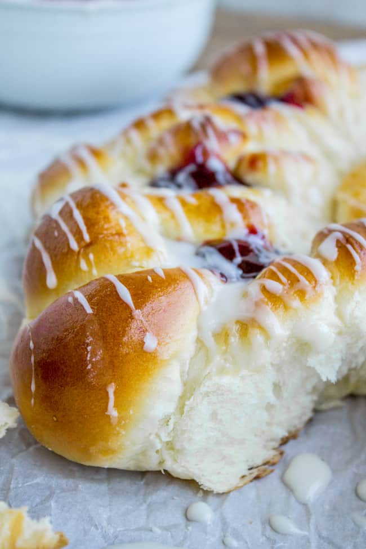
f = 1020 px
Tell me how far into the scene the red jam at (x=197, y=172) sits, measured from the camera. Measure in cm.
37.6 centimeters from the camera.
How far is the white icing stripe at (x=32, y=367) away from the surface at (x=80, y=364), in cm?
I get 1.7 centimeters.
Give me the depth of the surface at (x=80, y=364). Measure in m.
The camera is 0.299 meters from the surface at (x=80, y=364).
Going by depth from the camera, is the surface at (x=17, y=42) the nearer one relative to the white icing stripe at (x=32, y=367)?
nope
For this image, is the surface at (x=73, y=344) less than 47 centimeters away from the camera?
yep
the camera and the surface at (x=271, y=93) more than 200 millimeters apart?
yep
